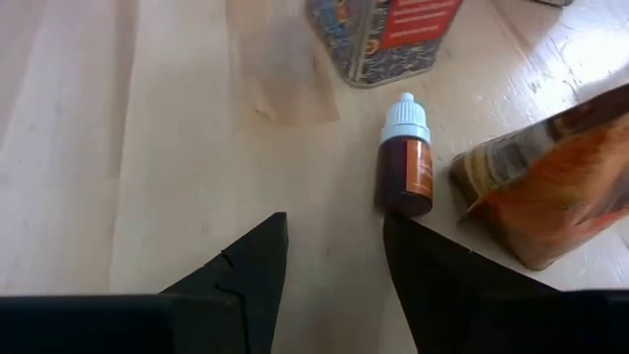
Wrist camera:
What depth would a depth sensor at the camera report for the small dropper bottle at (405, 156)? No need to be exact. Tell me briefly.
10 centimeters, roughly.
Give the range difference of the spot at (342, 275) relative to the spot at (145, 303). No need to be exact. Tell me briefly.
6 centimeters more distance.
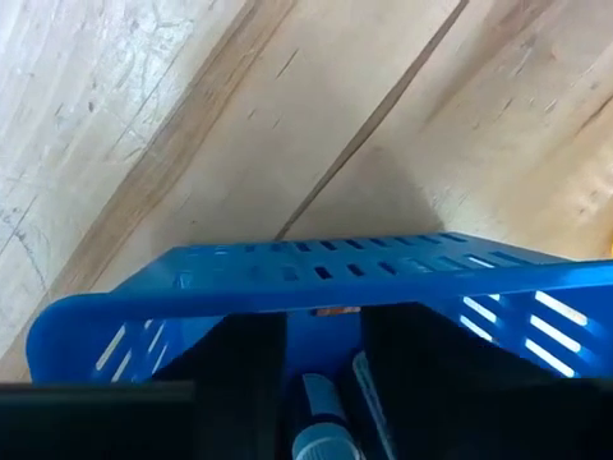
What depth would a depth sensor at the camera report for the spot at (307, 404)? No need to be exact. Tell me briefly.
12 centimeters, roughly.
